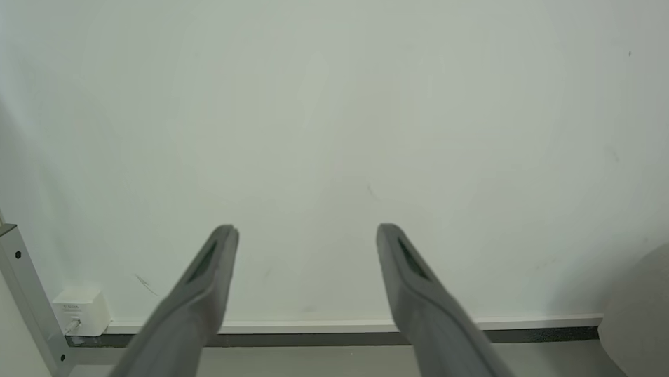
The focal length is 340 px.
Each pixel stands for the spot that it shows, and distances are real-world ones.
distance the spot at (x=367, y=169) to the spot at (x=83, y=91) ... 505 millimetres
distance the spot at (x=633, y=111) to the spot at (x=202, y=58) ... 725 millimetres
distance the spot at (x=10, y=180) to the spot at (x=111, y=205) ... 200 millimetres
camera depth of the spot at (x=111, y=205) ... 610 millimetres
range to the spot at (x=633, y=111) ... 619 millimetres
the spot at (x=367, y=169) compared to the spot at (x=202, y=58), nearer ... the spot at (x=202, y=58)
